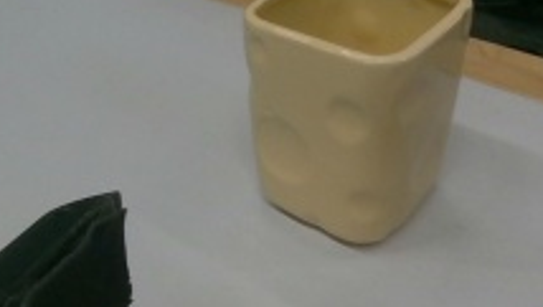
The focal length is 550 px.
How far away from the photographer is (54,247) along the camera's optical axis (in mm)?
73

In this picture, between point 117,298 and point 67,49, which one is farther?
point 67,49

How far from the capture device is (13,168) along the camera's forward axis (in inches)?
13.57

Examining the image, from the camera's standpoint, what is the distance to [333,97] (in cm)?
22.4

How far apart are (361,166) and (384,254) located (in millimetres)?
61

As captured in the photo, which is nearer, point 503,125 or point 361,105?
point 361,105

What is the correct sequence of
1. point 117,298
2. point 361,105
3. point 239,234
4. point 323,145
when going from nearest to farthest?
point 117,298, point 361,105, point 323,145, point 239,234

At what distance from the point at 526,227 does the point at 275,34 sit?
0.168 m

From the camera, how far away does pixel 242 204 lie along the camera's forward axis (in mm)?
310

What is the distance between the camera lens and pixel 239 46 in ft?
1.470

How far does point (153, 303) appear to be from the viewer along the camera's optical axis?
0.260 metres

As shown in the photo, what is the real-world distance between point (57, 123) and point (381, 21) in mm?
227

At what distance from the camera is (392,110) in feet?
0.729

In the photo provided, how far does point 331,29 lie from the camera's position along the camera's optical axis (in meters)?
0.291

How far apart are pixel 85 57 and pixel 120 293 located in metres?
0.394

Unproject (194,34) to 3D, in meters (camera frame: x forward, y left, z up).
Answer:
(0.469, 0.064, 0.098)

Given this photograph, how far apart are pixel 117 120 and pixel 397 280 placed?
0.218 metres

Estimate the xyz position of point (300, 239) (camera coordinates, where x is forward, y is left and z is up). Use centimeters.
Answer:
(28.6, -1.5, -4.5)

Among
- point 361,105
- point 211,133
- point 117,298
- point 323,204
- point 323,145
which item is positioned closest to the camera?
point 117,298

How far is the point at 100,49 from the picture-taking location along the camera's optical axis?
45.7 centimetres

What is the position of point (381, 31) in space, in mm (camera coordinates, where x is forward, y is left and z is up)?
(287, -57, 62)

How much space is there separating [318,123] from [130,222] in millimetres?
128

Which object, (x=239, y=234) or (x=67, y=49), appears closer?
(x=239, y=234)
